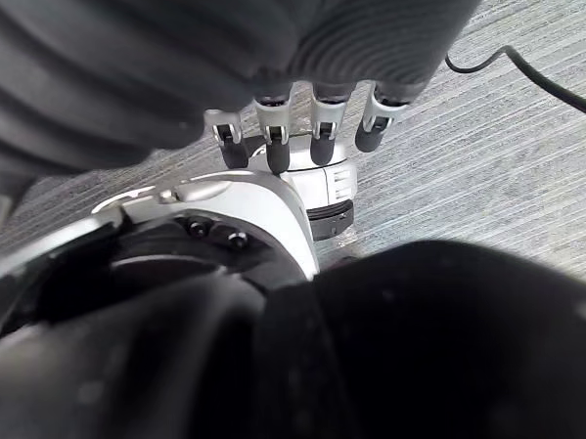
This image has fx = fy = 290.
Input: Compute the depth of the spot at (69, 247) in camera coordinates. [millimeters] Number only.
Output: 93
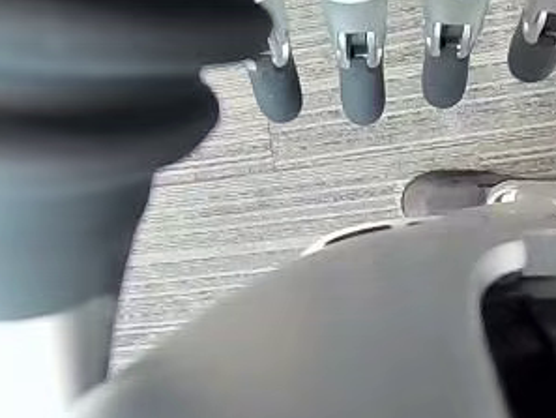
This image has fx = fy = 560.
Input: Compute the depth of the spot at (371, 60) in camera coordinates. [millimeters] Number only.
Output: 171
